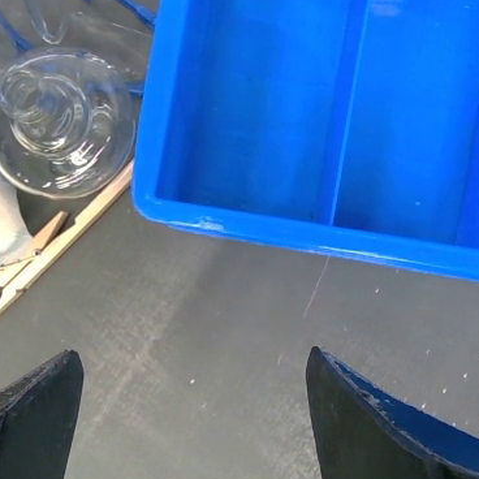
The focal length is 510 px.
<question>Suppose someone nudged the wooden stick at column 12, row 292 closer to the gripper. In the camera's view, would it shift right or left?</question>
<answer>Right.</answer>
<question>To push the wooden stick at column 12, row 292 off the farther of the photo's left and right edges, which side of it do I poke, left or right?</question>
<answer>Left.</answer>
